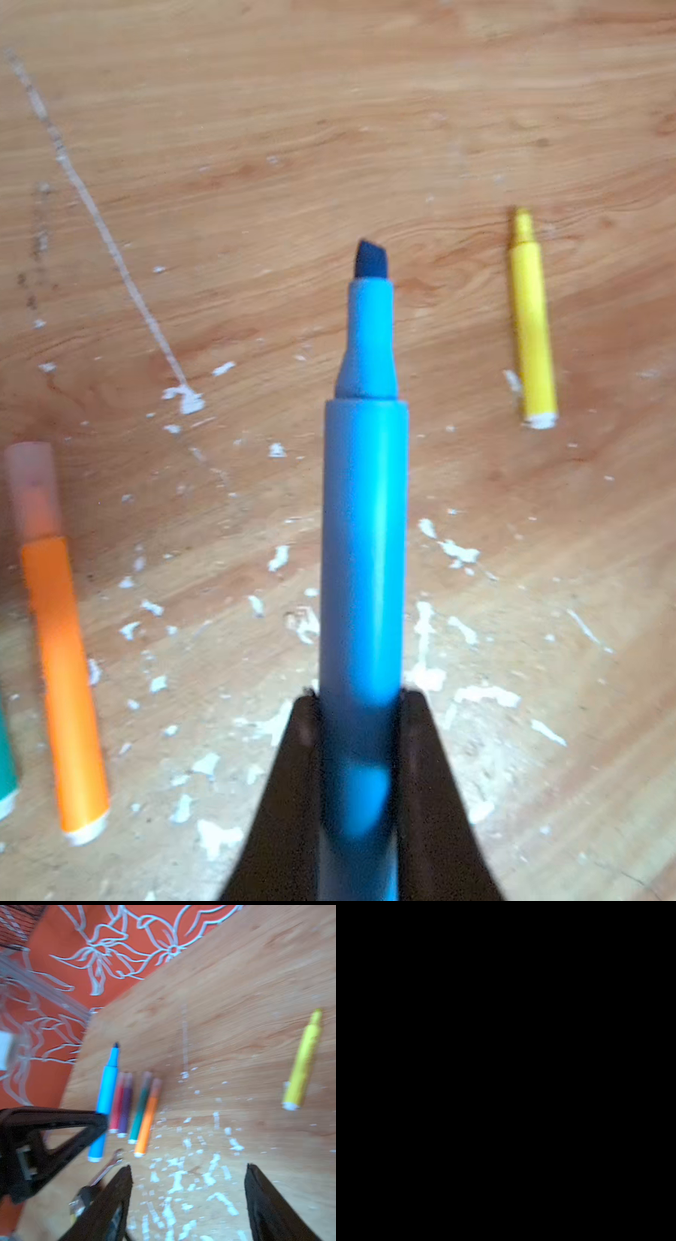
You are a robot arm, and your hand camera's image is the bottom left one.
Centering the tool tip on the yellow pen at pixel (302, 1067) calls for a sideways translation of 0.13 metres right.
